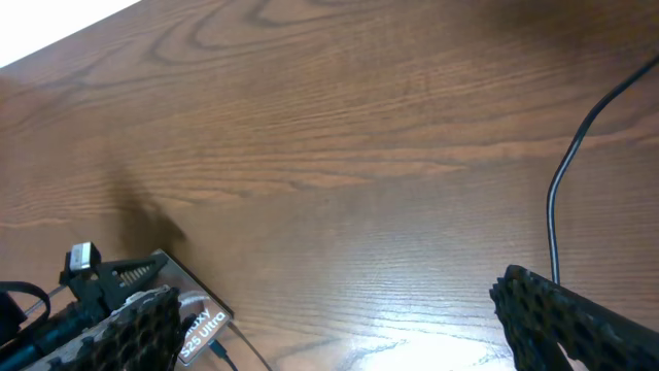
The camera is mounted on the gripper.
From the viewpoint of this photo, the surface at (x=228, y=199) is 46.6 cm away.
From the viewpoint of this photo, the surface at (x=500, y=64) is 33.7 cm away.
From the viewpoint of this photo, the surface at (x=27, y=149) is 67.0 cm away.
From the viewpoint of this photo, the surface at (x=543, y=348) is 7.2 cm away.
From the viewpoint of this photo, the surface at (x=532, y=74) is 32.5 cm away.
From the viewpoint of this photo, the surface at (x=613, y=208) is 29.7 cm away.
